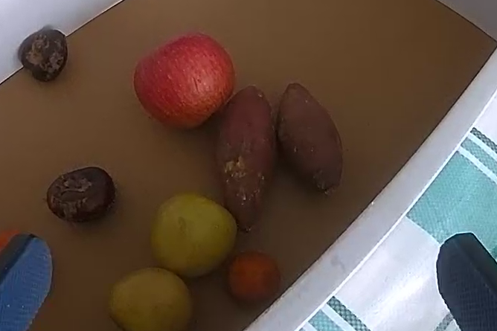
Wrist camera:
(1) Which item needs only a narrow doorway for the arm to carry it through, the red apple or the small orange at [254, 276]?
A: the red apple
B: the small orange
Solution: B
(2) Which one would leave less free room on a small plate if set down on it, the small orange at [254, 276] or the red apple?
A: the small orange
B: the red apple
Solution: B
